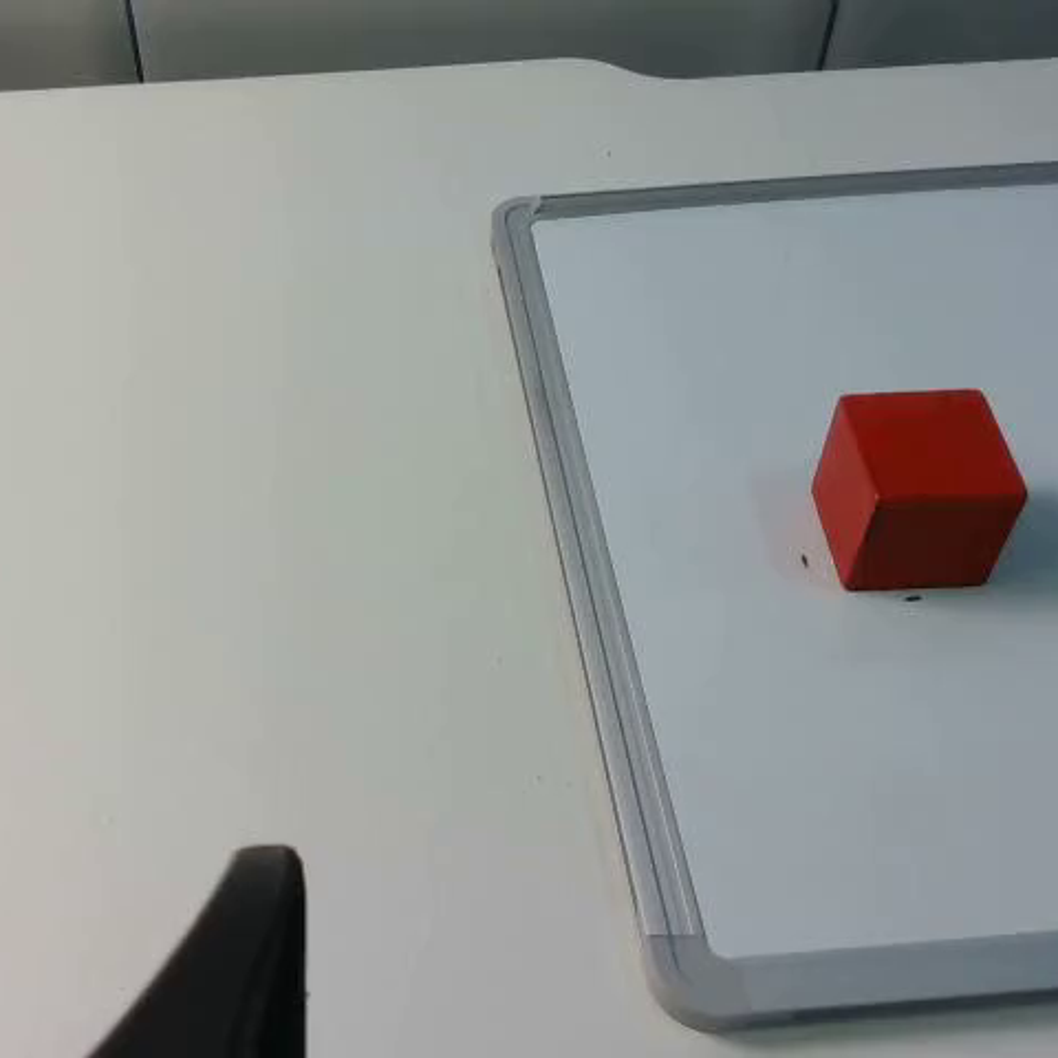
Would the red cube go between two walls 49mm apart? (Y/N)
N
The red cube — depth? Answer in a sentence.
Measured from the camera, the red cube is 441mm away.
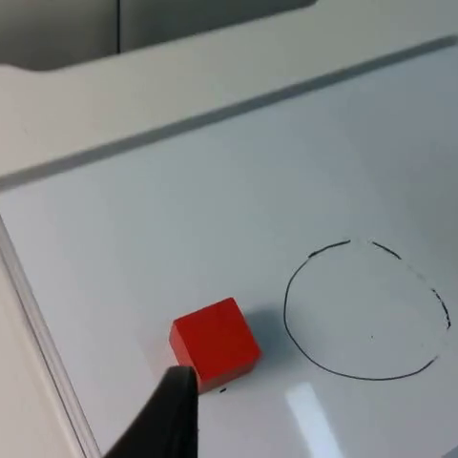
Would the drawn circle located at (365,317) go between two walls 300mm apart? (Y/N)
Y
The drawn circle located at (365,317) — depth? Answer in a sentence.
Measured from the camera, the drawn circle located at (365,317) is 488mm away.
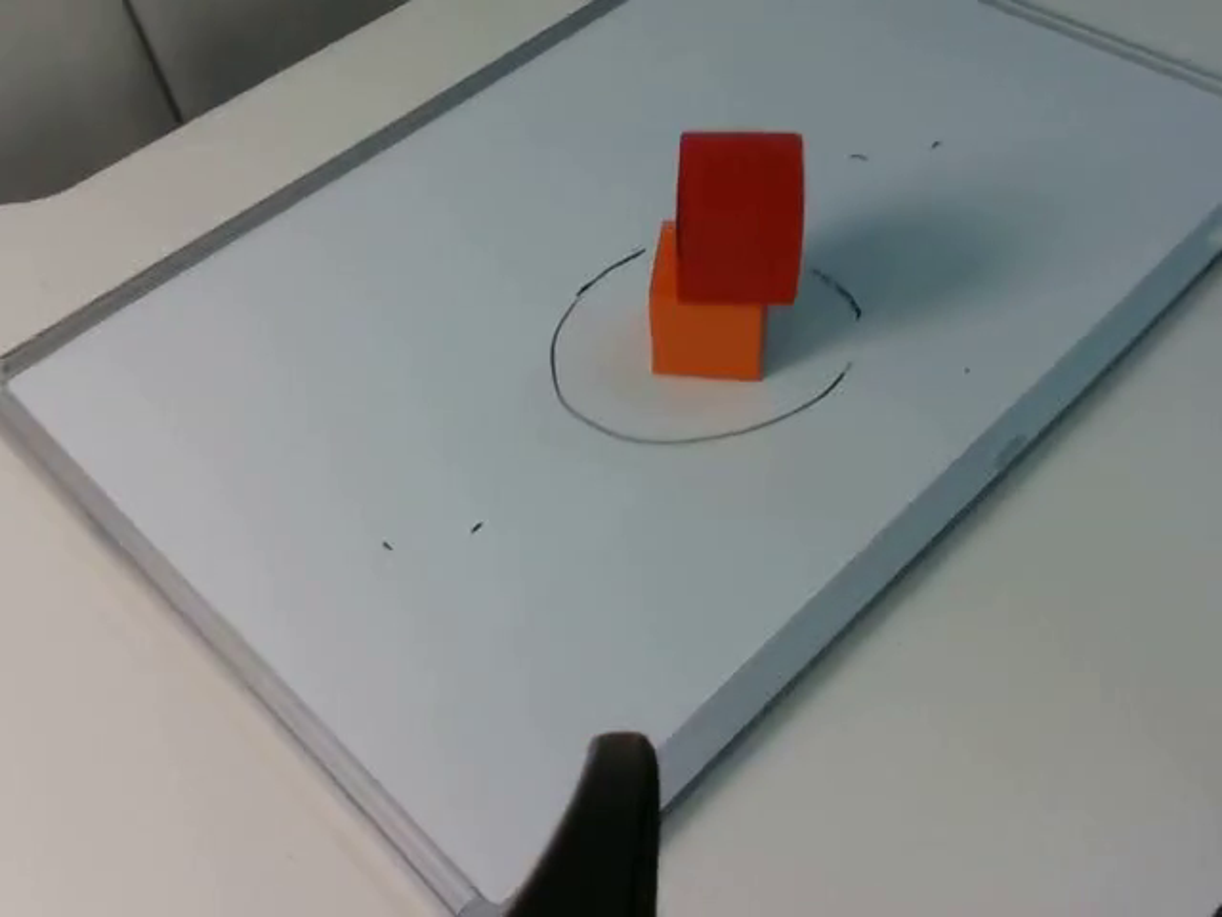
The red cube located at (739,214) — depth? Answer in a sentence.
Measured from the camera, the red cube located at (739,214) is 458mm away.
